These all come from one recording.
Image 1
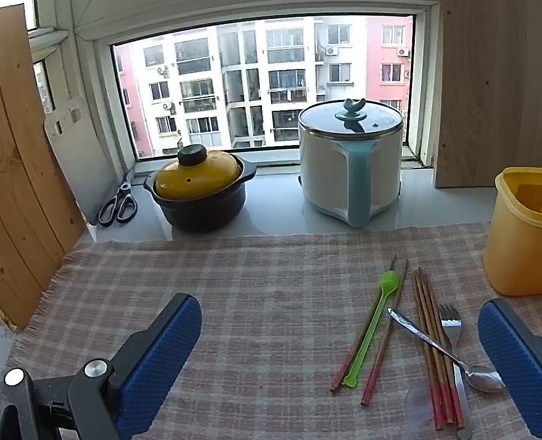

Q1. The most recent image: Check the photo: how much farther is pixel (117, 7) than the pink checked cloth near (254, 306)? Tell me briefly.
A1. Around 86 millimetres, I think.

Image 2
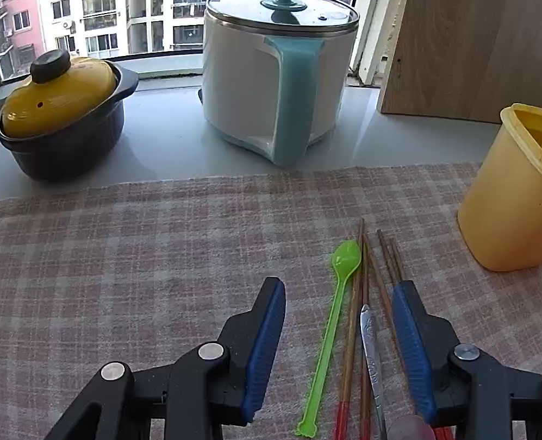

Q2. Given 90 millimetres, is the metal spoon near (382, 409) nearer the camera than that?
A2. No

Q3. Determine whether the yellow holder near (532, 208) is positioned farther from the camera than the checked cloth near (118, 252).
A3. No

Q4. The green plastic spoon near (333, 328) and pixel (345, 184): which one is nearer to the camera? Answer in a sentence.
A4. The green plastic spoon near (333, 328) is in front.

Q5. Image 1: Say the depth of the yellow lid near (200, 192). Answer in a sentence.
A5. The camera is 497 millimetres from the yellow lid near (200, 192).

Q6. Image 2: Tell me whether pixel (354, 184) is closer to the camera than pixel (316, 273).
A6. No

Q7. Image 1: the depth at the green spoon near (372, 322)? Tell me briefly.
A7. Somewhere near 360 millimetres.

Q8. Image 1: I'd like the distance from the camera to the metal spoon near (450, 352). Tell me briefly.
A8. Depth: 300 millimetres.

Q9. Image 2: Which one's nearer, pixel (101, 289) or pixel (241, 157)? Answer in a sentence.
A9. Pixel (101, 289) is closer to the camera.

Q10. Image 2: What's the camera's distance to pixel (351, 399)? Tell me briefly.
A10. 210 millimetres.

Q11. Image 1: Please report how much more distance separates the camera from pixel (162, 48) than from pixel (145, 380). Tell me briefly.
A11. 524 millimetres farther.

